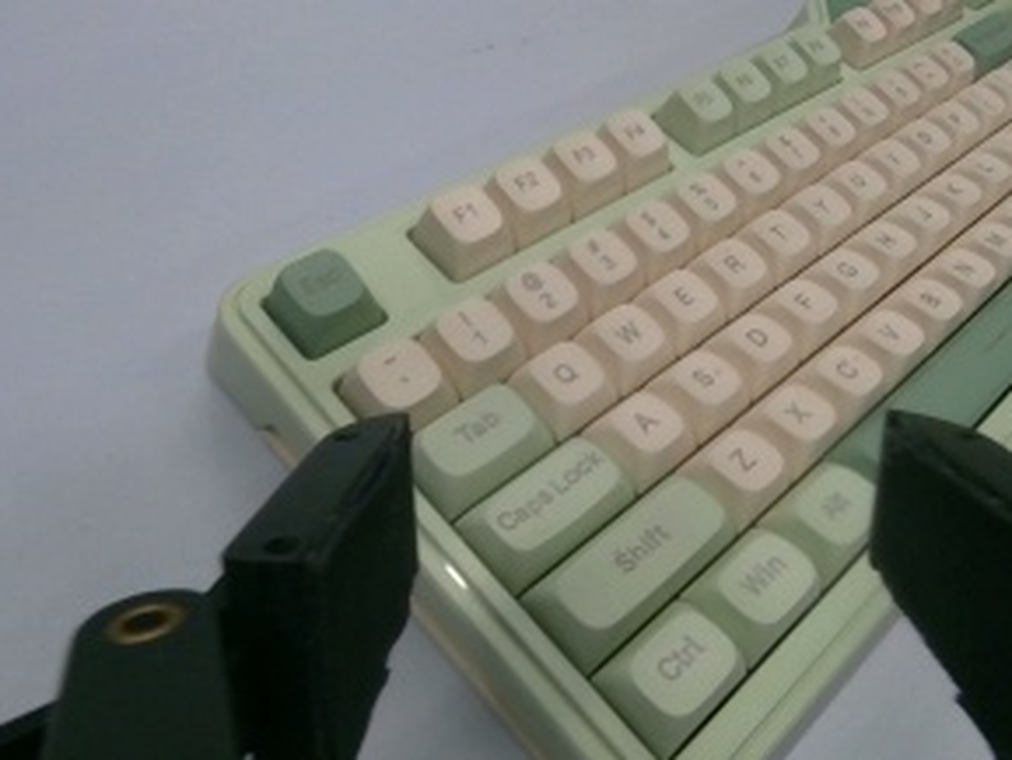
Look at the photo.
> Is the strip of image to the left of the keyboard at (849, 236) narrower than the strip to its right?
no
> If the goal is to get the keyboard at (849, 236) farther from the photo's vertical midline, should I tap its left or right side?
left
